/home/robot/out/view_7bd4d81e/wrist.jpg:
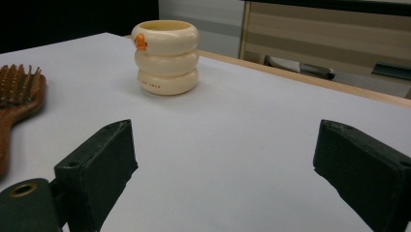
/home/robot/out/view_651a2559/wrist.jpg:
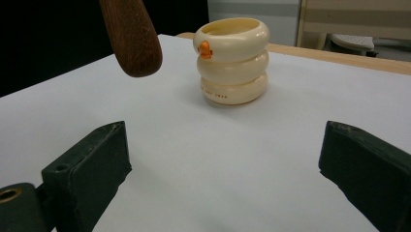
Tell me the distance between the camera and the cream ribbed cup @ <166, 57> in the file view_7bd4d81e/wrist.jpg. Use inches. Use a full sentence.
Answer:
The z-distance from the camera to the cream ribbed cup @ <166, 57> in the file view_7bd4d81e/wrist.jpg is 11.9 inches.
